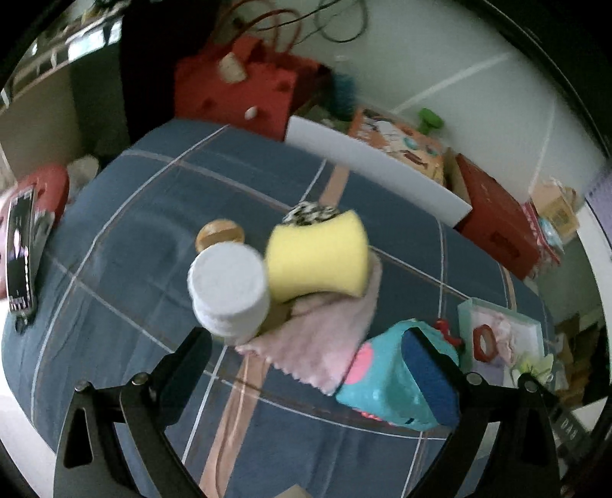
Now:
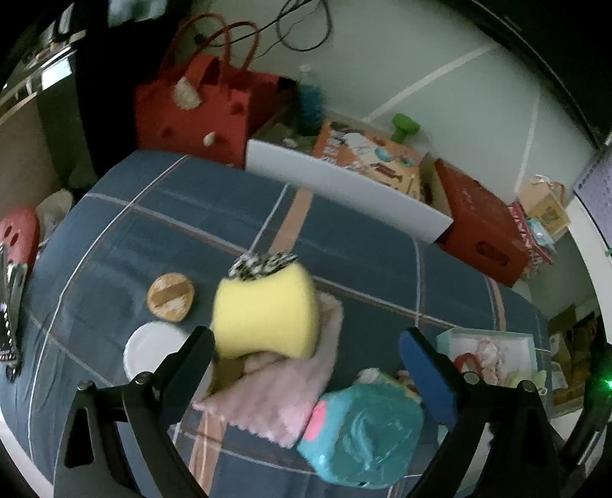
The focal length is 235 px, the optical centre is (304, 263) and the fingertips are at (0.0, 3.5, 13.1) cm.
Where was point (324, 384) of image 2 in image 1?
[365, 331]
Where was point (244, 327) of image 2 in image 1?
[301, 267]
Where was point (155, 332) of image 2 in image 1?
[227, 250]
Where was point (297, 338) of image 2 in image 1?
[354, 277]
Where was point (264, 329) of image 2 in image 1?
[321, 267]
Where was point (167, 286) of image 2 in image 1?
[218, 230]
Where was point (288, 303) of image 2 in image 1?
[346, 243]
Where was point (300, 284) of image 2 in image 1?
[359, 229]
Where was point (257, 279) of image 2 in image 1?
[313, 225]
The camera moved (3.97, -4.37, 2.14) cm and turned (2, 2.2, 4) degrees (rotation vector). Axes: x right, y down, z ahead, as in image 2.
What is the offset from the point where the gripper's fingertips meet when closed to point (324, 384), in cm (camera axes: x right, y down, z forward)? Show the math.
Match in image 1: (365, 331)
Lens distortion: too large to triangulate
Depth: about 20.9 cm
Right of the camera: about 2.0 cm
Down from the camera: about 11.8 cm
Offset = (right, down, depth) - fingertips = (2.0, 11.8, 20.9) - (0.0, 3.5, 13.1) = (2.0, 8.3, 7.8) cm
Between the fingers? no
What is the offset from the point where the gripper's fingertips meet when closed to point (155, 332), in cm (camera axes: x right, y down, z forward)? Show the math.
Match in image 1: (227, 250)
Lens distortion: too large to triangulate
Depth: about 12.4 cm
Right of the camera: about -9.6 cm
Down from the camera: about 4.4 cm
Offset = (right, down, depth) - fingertips = (-9.6, 4.4, 12.4) - (0.0, 3.5, 13.1) = (-9.6, 0.9, -0.7) cm
Between the fingers? no
